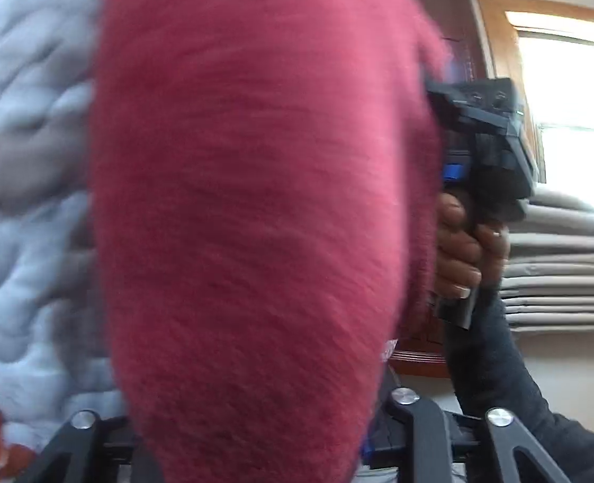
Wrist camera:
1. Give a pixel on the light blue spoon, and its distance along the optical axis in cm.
Light blue spoon not found.
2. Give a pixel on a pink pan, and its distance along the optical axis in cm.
Not visible.
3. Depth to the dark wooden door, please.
113.7 cm.
